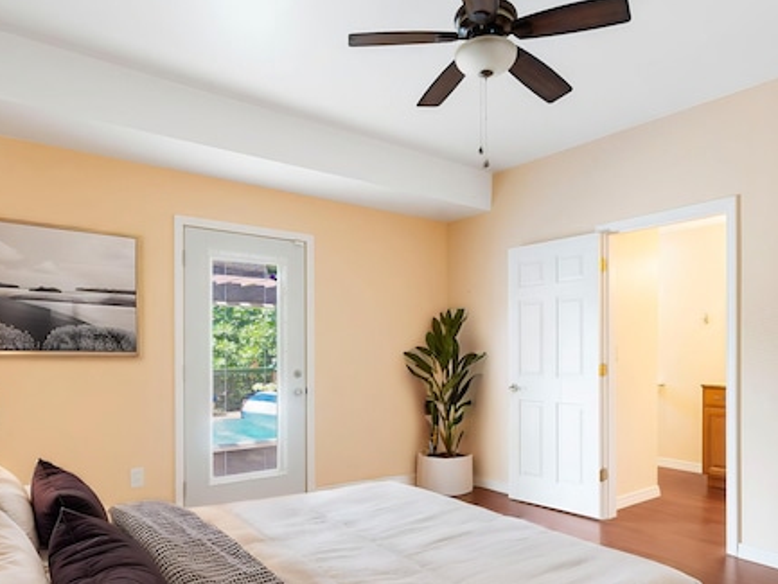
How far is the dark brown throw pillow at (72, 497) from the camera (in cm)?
177.2
